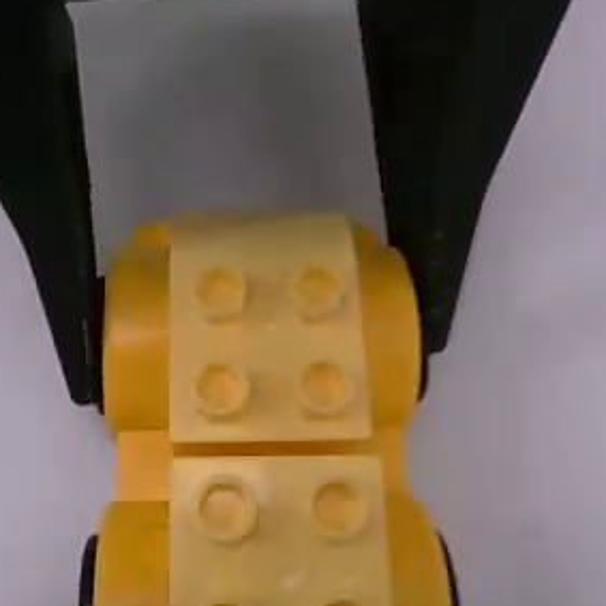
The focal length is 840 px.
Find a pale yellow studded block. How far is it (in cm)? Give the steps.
Position in the image: (268, 347)
Edge pixels: (170, 328), (360, 328)
Size in the image = 360 − 170 = 190 px
True size ≈ 3.1 cm
Depth = focal length × true size ÷ size in the image = 840 × 3.1 ÷ 190 = 13.7 cm
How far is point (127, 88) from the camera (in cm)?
19.9
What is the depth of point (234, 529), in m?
0.121
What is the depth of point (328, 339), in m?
0.135
